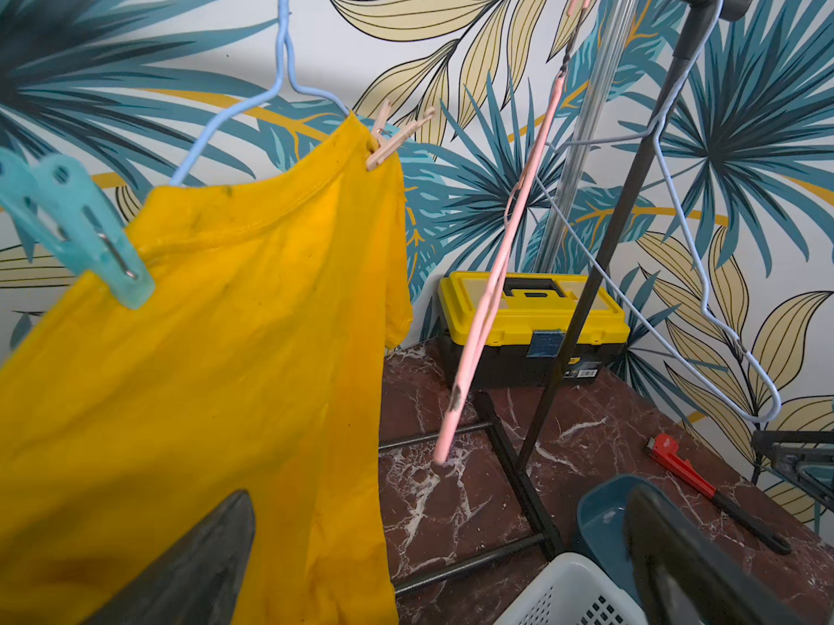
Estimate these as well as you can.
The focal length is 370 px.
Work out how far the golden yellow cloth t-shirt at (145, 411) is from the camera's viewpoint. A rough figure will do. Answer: 13 cm
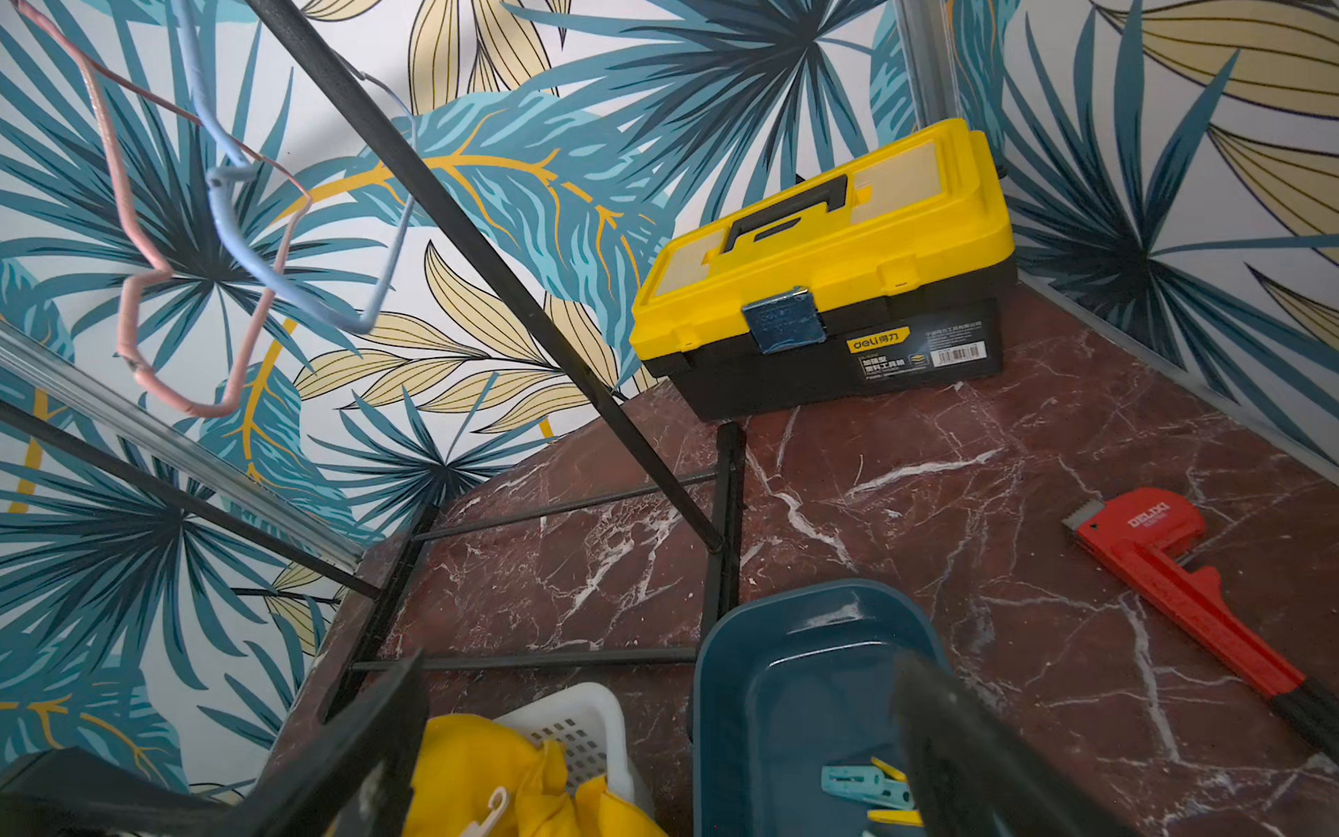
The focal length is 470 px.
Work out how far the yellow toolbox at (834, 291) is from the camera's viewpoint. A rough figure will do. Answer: 41 cm
